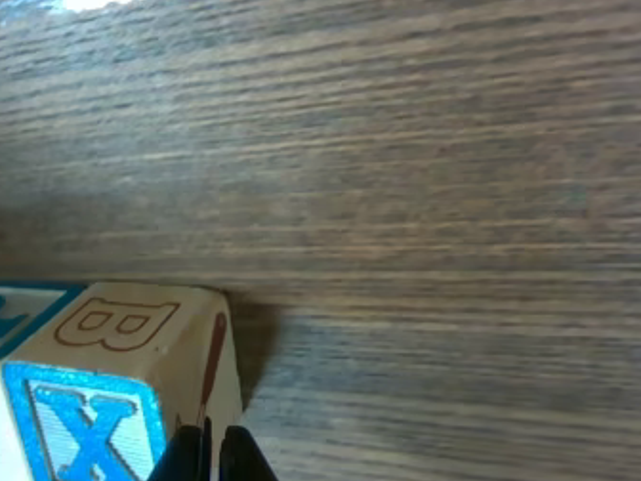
What is the direct line distance between pixel <485, 279> and pixel <548, 271>? Answer in cm. Return JSON.
Answer:
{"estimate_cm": 0.9}
Depth estimate for pixel <247, 357>, please. Answer in cm. Return JSON.
Answer:
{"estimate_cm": 11.9}
Give the depth of pixel <176, 75> relative to the camera. Answer in cm. Return JSON.
Answer:
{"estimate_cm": 10.0}
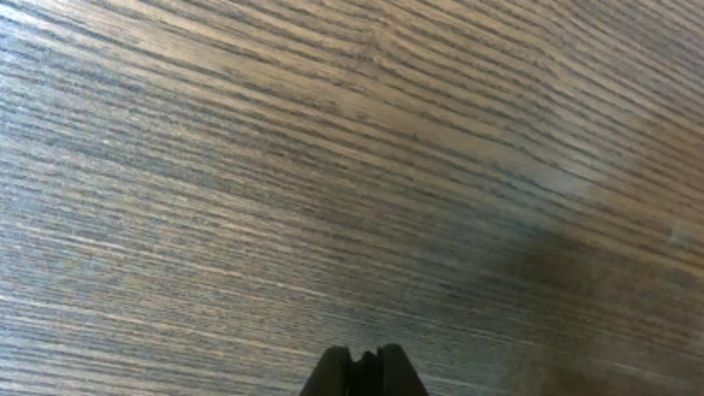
What is the direct line distance between pixel <520, 174> and pixel <572, 312>? Answer in cm. Return JSON.
Answer:
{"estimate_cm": 4.4}
Depth estimate for pixel <307, 395>, please. Answer in cm. Return JSON.
Answer:
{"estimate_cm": 7.6}
Give the depth of pixel <594, 114> relative to the camera. Answer in cm. Return JSON.
Answer:
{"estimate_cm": 14.1}
